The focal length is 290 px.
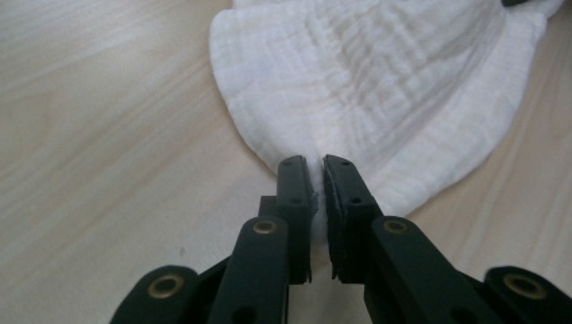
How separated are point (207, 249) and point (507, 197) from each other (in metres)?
0.13

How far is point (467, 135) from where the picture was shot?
119mm

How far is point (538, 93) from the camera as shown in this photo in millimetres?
156

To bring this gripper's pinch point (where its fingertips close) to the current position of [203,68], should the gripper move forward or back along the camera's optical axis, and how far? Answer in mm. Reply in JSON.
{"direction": "forward", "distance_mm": 29}

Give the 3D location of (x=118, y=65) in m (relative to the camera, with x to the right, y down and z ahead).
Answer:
(-0.080, -0.046, 0.139)

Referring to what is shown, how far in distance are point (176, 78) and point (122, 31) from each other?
44mm

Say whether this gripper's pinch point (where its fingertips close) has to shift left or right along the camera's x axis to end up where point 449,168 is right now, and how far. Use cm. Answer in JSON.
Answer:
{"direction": "right", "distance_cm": 5.1}

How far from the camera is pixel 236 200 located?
0.375 feet

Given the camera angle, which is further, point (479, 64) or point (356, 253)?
point (479, 64)

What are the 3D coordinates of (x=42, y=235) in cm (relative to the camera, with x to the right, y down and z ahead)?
(-8.6, 2.6, 10.2)

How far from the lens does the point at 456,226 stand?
11.8 cm

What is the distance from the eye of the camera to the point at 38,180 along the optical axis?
0.11 metres

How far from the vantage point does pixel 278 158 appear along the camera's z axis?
102mm

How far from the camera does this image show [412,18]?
0.502ft

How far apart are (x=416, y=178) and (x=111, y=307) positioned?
110mm

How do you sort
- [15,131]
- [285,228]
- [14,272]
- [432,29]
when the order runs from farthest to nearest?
[432,29] > [15,131] > [14,272] > [285,228]

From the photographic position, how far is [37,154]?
115mm

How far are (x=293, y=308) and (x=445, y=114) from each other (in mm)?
103

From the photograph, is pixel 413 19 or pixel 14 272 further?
pixel 413 19

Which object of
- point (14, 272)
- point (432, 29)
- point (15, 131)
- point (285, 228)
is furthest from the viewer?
point (432, 29)

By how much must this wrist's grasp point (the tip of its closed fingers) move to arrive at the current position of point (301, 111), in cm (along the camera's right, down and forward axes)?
(-0.4, -2.8, 0.2)

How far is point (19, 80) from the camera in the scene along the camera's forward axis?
0.13m

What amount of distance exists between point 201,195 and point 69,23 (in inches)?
4.71

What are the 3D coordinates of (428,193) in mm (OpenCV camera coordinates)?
(50, 11, 102)

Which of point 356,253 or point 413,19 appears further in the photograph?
point 413,19

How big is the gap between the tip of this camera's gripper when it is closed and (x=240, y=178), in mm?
28

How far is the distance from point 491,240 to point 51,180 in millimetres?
174
